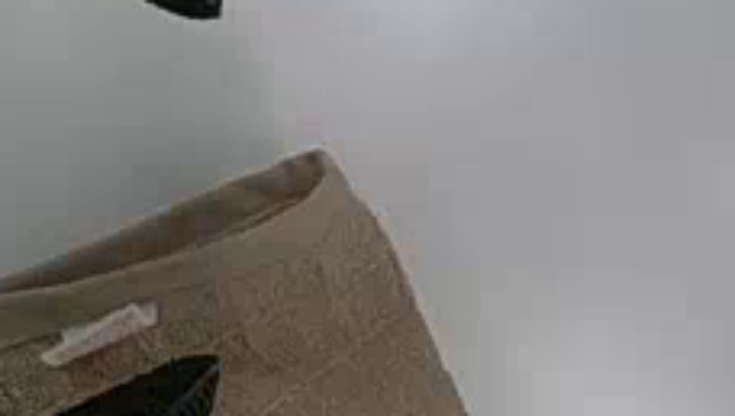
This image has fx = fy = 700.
<question>Work out which of the surface at 517,149 and the small white tag located at 101,333 is closer to the camera.</question>
<answer>The small white tag located at 101,333.</answer>
<question>what depth is the surface at 382,259 at
Use cm.</question>
<answer>Roughly 25.5 cm.</answer>
<question>Depth to the surface at 398,95, please. Use cm.</question>
<answer>Roughly 29.9 cm.</answer>
<question>How far does the surface at 66,233 lie from the point of view of this shot? Use cm.</question>
<answer>Roughly 23.7 cm.</answer>
